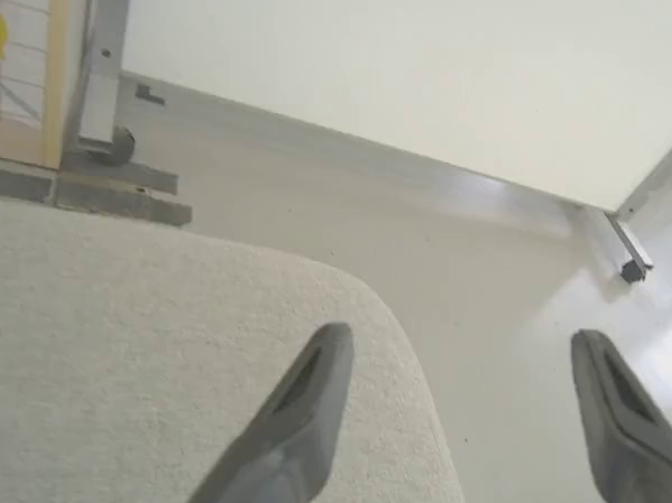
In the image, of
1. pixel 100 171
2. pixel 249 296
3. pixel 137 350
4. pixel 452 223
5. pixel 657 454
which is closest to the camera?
pixel 657 454

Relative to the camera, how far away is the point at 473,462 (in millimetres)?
730

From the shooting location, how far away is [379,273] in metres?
0.978

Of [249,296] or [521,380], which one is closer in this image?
[249,296]

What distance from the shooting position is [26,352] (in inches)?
10.82

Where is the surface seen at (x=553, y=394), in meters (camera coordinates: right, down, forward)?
(0.374, 0.248, 0.898)

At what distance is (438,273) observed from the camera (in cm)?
103.6

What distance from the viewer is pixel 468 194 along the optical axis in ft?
4.113

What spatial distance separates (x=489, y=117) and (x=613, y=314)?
524 millimetres

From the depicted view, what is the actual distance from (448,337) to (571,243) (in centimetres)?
54.9

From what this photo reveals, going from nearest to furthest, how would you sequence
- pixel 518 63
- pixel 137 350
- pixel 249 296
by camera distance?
pixel 137 350 → pixel 249 296 → pixel 518 63

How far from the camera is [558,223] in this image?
1.322 m

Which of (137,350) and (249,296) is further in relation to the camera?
(249,296)

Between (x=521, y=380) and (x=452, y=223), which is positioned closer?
(x=521, y=380)

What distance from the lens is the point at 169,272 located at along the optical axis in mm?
343

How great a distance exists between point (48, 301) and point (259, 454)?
257 millimetres

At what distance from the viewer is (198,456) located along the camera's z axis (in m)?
0.265

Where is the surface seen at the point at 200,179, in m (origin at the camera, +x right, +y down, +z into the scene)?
(-0.218, -0.117, 0.978)

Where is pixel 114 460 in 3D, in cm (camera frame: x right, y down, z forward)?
(-9.4, 9.1, 25.2)

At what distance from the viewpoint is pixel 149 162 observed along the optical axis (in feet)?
3.125

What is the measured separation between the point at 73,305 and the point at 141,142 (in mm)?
729

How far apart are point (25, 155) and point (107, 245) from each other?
1.979ft

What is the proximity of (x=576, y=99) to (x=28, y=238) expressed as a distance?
104.1 centimetres
